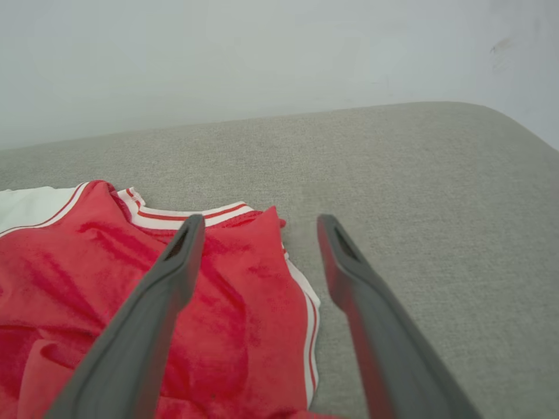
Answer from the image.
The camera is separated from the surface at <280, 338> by 15 cm.
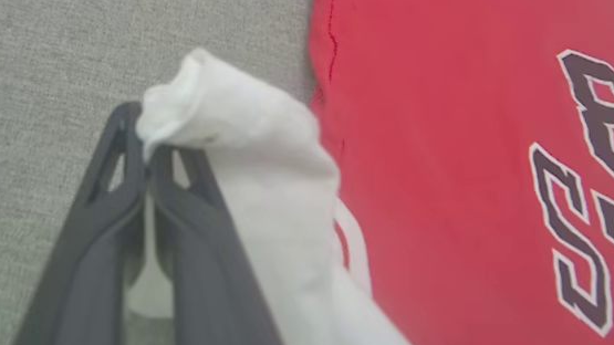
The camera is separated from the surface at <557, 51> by 31 cm.
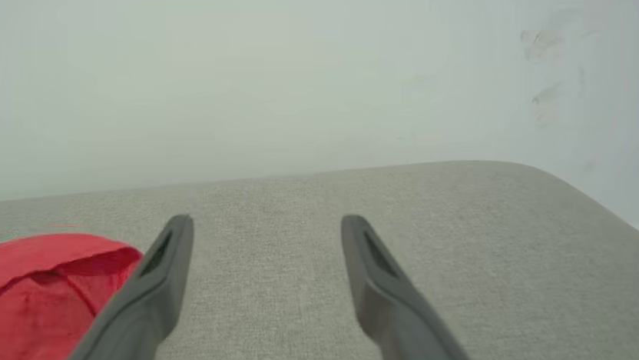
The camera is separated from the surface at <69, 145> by 57 cm.
